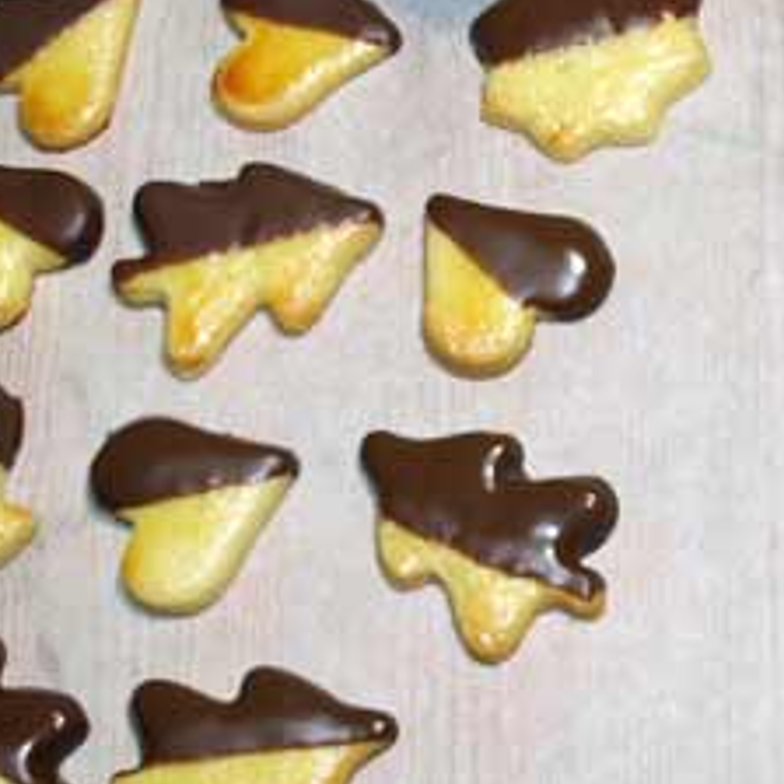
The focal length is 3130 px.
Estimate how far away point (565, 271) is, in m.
0.66
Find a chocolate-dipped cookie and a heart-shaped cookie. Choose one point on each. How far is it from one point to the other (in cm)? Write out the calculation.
Chocolate-dipped cookie: at (243, 257), depth ≈ 66.6 cm
Heart-shaped cookie: at (295, 40), depth ≈ 68.5 cm
Difference in the image plane ≈ 4.8 cm
Depth difference = 68.5 - 66.6 = 1.9 cm
Straight-line distance = √(difference in the image plane² + depth difference²) = √(4.8² + 1.9²) = 5.2 cm
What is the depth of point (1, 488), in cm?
65.2
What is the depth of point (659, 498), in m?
0.65
